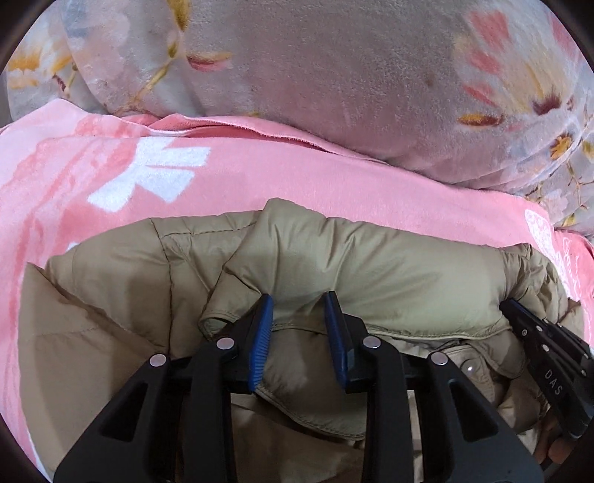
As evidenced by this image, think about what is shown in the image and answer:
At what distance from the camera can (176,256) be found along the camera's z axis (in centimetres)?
11.3

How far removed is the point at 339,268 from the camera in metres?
0.115

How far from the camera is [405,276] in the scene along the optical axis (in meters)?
0.110

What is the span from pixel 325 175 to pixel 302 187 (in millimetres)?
31

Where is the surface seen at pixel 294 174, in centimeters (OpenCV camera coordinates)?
(-0.2, -5.7, 18.7)

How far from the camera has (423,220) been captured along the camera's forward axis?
0.589 feet

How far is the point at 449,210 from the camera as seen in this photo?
20.2 cm

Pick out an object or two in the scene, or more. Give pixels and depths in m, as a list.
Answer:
- pink blanket (260, 175): 0.177 m
- tan padded jacket (390, 268): 0.112 m

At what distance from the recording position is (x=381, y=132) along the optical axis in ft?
0.655

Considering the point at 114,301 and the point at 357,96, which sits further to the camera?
the point at 357,96

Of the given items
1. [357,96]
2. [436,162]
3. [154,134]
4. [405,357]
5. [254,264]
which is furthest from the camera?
[436,162]

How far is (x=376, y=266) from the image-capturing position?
113 mm

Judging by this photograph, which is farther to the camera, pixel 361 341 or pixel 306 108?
pixel 306 108

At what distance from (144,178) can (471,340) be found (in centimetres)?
26.3

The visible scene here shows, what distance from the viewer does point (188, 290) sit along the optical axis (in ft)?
0.348

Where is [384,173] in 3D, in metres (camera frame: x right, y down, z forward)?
(0.093, -0.072, 0.222)

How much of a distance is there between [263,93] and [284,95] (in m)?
0.021
